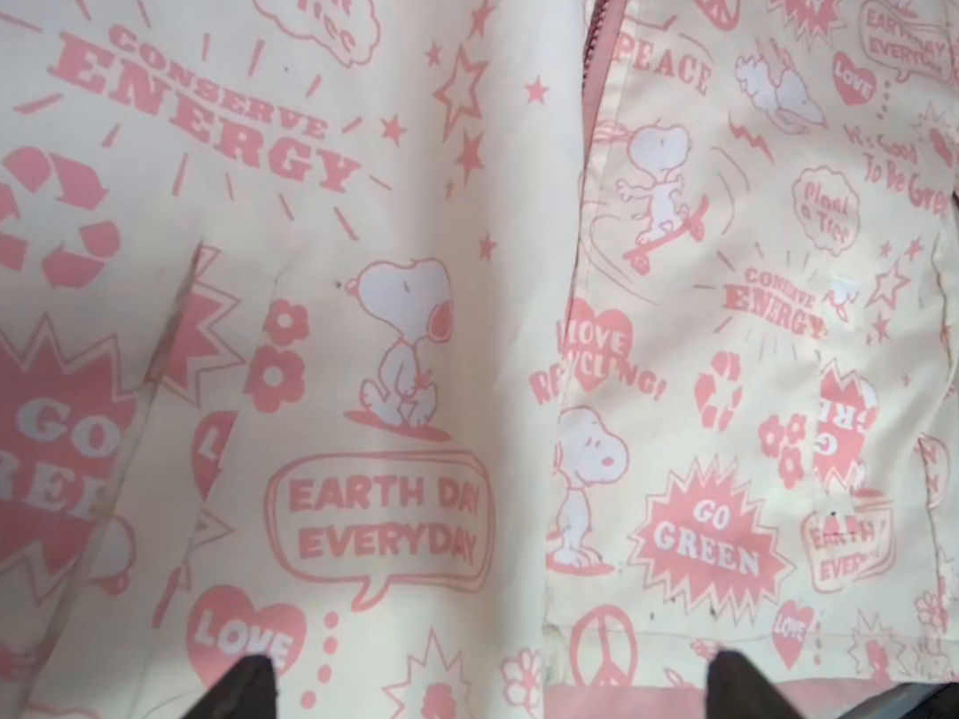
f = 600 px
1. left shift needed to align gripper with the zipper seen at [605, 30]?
No.
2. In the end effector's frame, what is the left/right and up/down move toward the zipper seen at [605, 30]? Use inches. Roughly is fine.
right by 2 and up by 3
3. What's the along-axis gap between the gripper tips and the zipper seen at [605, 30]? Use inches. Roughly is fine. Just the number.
8
